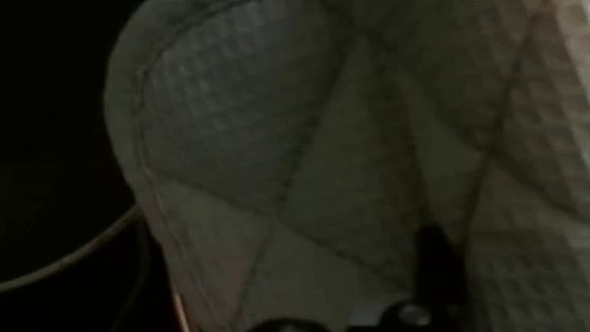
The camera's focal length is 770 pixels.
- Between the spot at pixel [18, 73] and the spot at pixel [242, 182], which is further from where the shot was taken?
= spot at pixel [18, 73]
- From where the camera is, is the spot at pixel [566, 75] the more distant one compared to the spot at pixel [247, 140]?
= Nope
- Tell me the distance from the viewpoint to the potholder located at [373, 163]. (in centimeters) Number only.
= 15.2
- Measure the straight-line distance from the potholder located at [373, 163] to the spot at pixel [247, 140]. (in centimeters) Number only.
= 2.8
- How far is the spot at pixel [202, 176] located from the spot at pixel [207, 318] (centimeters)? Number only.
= 3.3
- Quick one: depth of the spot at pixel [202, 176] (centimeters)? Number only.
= 17.0
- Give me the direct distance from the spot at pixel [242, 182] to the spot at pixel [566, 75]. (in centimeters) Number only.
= 7.4
